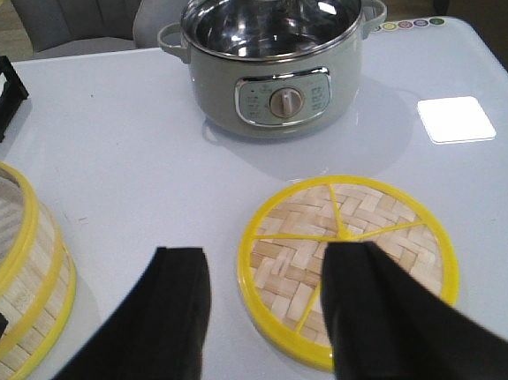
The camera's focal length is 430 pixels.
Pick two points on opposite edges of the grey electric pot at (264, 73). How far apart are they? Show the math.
Physical size ≈ 25.3 cm
Edge pixels: (181, 16), (358, 83)
Size in pixels = √((358 − 181)² + (83 − 16)²) = 189 px
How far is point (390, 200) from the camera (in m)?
0.489
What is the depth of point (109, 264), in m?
0.491
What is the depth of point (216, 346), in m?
0.416
